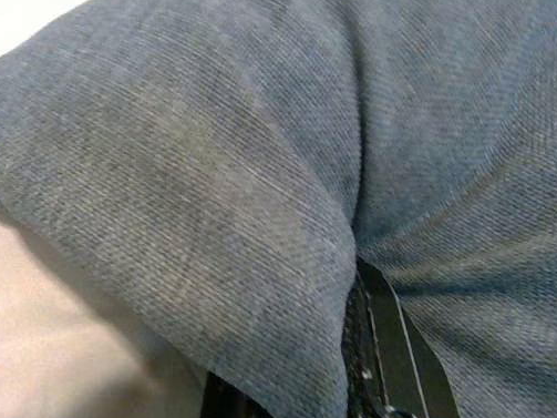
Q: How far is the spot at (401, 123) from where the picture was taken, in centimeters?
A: 8.7 centimeters
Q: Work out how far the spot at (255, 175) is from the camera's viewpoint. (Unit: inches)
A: 2.6 inches
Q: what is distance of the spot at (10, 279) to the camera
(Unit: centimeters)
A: 10.0 centimeters
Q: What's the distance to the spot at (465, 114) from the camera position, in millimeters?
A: 90 millimeters
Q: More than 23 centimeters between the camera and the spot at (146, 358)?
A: no
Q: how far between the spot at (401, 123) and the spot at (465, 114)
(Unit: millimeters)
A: 14 millimeters
